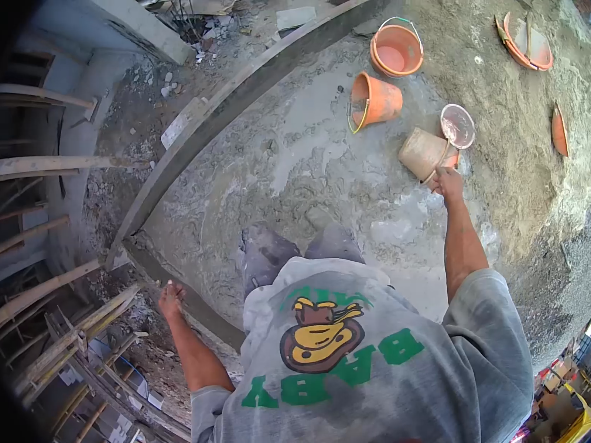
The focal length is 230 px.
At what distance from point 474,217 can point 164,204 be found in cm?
179.8

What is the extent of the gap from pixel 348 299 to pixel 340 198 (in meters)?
0.85

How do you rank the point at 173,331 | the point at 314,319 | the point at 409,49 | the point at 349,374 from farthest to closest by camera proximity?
the point at 409,49 → the point at 173,331 → the point at 314,319 → the point at 349,374

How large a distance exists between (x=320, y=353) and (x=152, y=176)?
108.2cm

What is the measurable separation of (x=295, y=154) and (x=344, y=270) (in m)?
0.79

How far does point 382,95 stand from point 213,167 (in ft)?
2.94

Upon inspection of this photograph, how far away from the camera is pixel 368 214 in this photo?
1.16 meters

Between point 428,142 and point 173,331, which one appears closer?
point 173,331

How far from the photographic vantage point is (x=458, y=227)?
1.182 ft

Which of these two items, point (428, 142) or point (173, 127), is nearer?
point (428, 142)

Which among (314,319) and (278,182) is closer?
(314,319)

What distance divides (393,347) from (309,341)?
110 mm

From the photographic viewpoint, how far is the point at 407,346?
0.603 feet

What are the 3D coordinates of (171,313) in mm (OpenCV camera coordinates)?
(-288, 206, 434)

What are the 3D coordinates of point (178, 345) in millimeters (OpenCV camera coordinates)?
(-252, 257, 380)

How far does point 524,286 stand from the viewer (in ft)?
3.48

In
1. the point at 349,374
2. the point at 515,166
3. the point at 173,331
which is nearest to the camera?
the point at 349,374

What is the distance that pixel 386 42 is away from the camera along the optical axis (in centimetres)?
90.8

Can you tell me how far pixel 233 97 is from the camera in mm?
862

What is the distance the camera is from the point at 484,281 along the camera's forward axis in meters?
0.22

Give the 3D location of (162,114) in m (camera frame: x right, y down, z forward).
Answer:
(-0.844, -0.654, 1.128)

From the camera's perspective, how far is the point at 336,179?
1144 mm

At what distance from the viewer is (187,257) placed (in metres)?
1.15
